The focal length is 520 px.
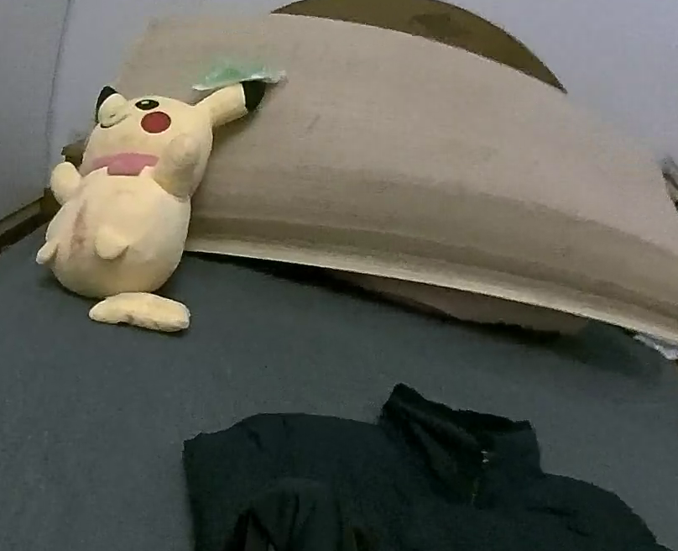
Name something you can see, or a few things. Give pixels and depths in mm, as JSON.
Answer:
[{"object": "yellow plush toy", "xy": [124, 218], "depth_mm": 561}, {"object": "dark jacket", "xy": [460, 487], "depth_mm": 436}, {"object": "grey-blue bed", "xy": [23, 420], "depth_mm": 378}, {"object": "tan board", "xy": [426, 185], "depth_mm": 762}]

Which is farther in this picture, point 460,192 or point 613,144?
point 613,144

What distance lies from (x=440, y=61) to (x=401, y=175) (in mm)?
294

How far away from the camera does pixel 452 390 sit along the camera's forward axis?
64.0 cm

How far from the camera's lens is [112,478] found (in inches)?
13.98

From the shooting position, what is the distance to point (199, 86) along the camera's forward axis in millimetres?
730

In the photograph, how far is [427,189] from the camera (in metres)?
0.76

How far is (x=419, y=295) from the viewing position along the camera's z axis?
2.742 ft

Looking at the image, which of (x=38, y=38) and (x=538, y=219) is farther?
(x=38, y=38)

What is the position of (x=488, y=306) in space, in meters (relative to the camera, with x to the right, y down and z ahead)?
(0.255, 0.046, 0.852)

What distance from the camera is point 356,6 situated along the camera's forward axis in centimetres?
162.5

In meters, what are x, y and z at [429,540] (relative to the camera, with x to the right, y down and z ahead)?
(0.079, 0.214, 0.380)

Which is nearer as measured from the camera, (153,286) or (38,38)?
(153,286)

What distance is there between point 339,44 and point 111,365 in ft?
2.22

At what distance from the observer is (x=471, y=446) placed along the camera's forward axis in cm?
44.9

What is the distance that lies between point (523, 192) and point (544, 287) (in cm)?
15.7

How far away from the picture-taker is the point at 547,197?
0.77 metres

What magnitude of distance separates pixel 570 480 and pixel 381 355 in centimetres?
28.9
